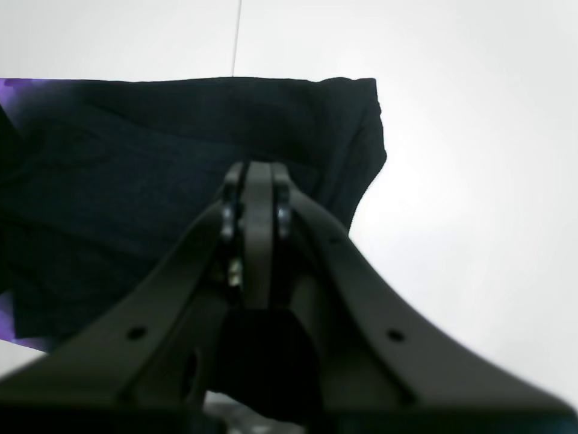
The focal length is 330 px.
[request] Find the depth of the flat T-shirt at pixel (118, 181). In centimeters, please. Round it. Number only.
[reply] 20
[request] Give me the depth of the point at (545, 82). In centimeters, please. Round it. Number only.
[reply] 23
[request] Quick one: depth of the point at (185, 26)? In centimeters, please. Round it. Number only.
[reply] 21
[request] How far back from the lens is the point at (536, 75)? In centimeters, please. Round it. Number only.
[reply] 23
